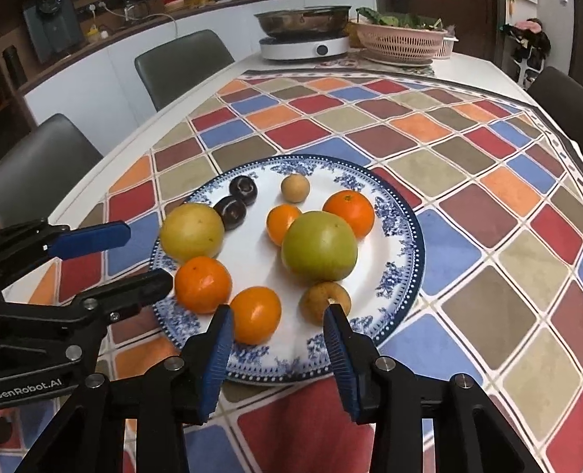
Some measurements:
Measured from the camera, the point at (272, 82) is 50 centimetres away.
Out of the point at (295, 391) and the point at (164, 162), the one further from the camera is the point at (164, 162).
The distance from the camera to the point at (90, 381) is 6 centimetres.
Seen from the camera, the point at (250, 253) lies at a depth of 21 centimetres.
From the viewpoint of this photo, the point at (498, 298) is 16 centimetres away.
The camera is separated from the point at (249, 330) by 15 centimetres.
